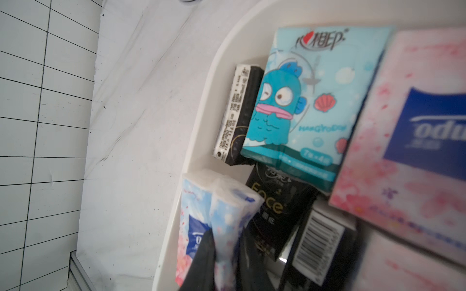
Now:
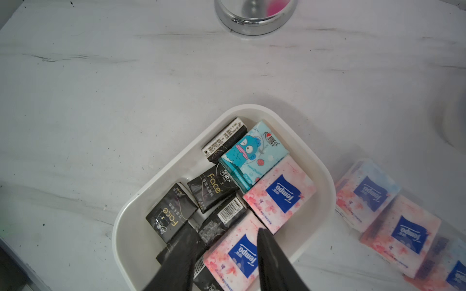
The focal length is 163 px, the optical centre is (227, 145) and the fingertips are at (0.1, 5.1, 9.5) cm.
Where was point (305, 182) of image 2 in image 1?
out of view
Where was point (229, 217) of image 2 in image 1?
[323, 264]
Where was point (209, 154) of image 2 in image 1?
[224, 153]
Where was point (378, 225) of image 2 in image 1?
out of view
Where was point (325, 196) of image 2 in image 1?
out of view
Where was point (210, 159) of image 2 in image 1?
[231, 161]
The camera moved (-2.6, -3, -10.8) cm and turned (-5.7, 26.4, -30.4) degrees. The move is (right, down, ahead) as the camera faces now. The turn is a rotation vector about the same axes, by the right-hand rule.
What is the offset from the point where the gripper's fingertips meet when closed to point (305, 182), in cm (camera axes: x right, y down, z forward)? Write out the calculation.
In image 1: out of view, so can't triangulate
Depth by eye ≈ 19.1 cm
Right of the camera ≈ 9.1 cm
Down from the camera ≈ 4.1 cm
Offset = (right, down, depth) - fingertips = (9.1, 4.1, 19.1) - (0.1, 5.1, 9.5) = (9.0, -1.0, 9.6) cm
Between the fingers? no
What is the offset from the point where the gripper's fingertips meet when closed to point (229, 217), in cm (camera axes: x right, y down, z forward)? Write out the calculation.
In image 1: (323, 264)
Lens distortion: small
With the camera's turn undone = (323, 264) rotated by (5.7, -26.4, 30.4) degrees = (181, 244)
Parallax in x = 181 - 229 = -48 px
Pixels from centre = 181 - 227 = -46 px
Depth = (focal length * move right - pixels from centre * move ahead) / parallax = (163 * (-2.6) - (-46) * (-10.8)) / (-48) = (-423.8 - 496.8) / (-48) = -920.6 / (-48) = 19.2 cm
Right of the camera ≈ 0.3 cm
Down from the camera ≈ 7.9 cm
Offset = (right, down, depth) - fingertips = (0.3, 7.9, 19.2) - (0.1, 5.1, 9.5) = (0.2, 2.8, 9.7) cm
Between the fingers? no
